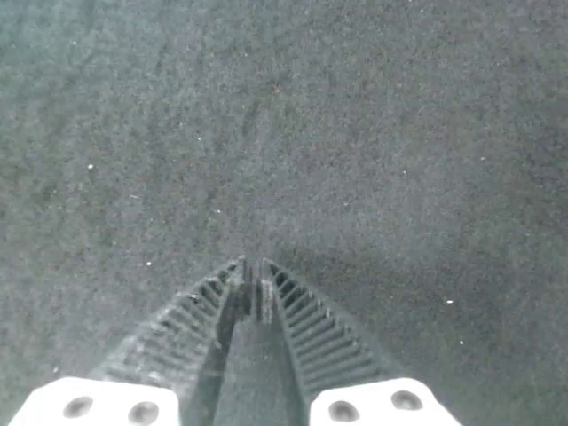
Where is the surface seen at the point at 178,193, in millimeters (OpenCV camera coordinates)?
(-40, -7, 142)

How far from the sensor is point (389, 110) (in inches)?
5.68

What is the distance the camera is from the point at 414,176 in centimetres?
14.3

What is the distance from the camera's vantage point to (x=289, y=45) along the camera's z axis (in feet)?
0.48

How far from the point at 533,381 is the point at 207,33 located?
0.17 m

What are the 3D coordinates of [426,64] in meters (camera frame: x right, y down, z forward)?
(0.049, -0.054, 0.146)

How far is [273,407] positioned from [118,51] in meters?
0.14

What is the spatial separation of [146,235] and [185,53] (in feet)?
0.22

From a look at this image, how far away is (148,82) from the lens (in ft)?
0.47

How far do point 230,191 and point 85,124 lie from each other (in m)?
0.06

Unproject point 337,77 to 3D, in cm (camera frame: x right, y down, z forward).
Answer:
(1.7, -4.9, 14.5)

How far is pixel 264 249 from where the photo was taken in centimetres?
14.1

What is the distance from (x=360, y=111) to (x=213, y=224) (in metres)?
0.07

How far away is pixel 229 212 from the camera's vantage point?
0.14 meters

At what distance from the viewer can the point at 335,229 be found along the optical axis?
0.14 meters

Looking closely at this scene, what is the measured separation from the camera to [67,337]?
0.14 metres

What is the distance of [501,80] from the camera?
14.6cm

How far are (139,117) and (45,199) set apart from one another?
0.04 metres
